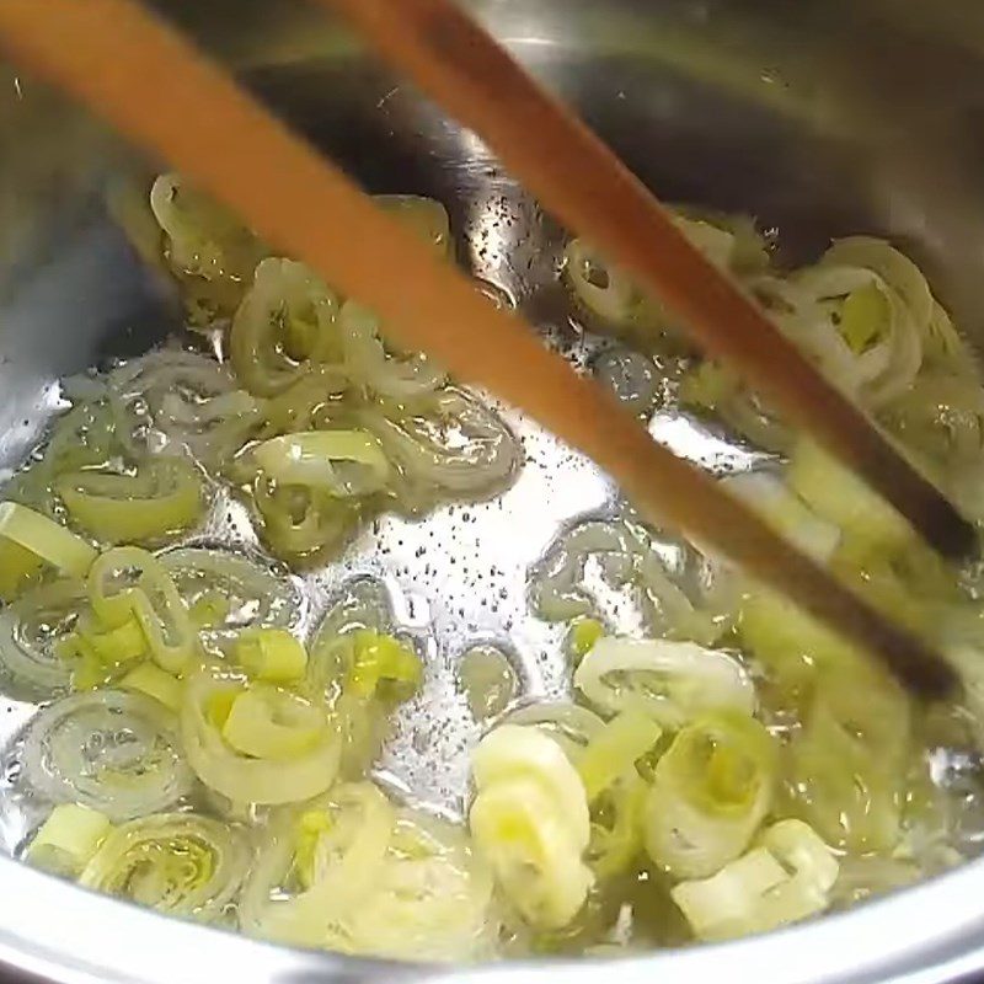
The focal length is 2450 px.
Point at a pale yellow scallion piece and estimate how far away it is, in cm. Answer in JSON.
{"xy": [272, 725], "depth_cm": 29.5}
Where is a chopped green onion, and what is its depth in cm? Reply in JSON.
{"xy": [663, 679], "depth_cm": 30.2}
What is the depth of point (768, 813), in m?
0.291
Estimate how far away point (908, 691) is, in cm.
30.2
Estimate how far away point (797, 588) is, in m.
0.282
